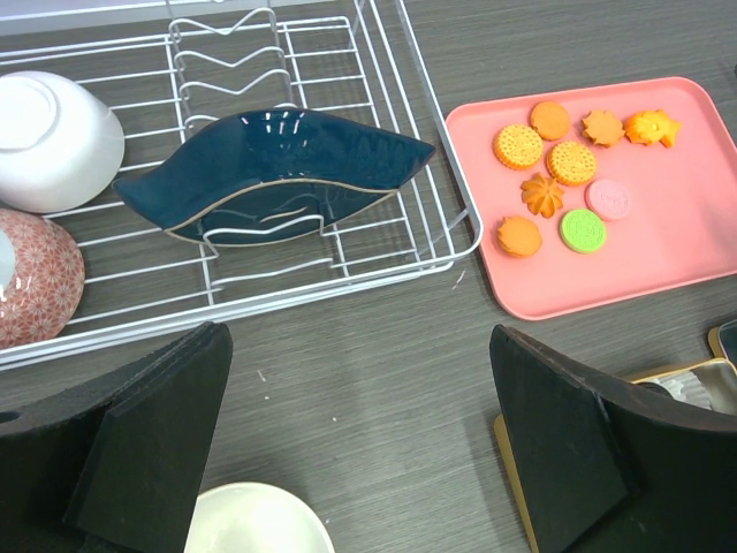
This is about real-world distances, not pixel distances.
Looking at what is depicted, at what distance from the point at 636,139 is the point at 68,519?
0.53m

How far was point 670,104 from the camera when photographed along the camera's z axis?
486 millimetres

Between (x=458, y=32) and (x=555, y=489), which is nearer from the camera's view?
(x=555, y=489)

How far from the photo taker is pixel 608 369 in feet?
1.29

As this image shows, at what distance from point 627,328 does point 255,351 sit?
0.33 m

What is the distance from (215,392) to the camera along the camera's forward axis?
13.5 cm

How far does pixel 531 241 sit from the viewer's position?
0.40m

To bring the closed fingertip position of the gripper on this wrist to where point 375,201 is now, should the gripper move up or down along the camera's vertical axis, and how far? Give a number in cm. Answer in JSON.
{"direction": "up", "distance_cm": 7.3}

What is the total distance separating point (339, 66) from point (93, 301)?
0.31 m

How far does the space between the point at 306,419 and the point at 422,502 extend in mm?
109

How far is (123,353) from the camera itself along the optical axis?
1.149 ft

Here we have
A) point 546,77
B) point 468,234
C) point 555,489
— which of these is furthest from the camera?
point 546,77

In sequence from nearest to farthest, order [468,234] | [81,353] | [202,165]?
[202,165]
[81,353]
[468,234]

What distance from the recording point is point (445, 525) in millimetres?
342

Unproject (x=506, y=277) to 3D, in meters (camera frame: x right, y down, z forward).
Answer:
(0.122, -0.002, 0.404)

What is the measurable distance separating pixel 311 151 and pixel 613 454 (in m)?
0.23

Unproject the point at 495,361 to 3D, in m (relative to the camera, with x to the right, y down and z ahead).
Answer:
(0.040, 0.026, 0.144)

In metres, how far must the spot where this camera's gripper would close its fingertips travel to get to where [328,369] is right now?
0.23

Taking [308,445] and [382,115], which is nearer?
[308,445]

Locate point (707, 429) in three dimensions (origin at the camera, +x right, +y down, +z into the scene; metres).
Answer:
(0.047, 0.021, 0.062)

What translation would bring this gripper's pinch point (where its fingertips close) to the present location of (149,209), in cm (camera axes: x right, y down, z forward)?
(-13.1, -6.1, 12.5)

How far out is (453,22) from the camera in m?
0.49

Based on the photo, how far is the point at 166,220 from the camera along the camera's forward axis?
279 mm

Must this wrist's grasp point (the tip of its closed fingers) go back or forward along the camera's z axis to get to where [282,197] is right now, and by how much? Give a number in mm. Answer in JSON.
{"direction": "forward", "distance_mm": 137}

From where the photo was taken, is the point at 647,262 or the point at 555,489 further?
the point at 647,262

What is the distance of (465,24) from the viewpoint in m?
0.49
